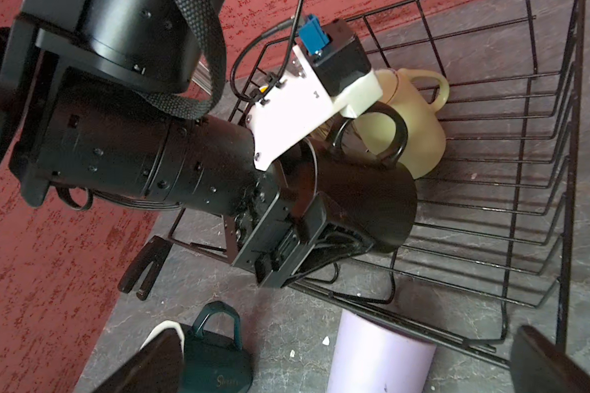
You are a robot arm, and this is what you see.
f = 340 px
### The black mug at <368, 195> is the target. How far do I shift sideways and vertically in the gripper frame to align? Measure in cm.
right by 1.9 / down by 4.9

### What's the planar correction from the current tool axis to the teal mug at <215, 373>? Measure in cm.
left by 13.6 / down by 26.4

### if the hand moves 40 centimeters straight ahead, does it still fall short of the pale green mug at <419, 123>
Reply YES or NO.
NO

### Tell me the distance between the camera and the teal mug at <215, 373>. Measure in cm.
35.9

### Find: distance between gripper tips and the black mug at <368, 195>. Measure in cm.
16.1

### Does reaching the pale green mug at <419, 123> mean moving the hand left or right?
right

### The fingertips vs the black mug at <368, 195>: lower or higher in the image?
lower

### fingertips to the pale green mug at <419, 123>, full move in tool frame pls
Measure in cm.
right by 7.8 / down by 3.7 / forward by 26.1

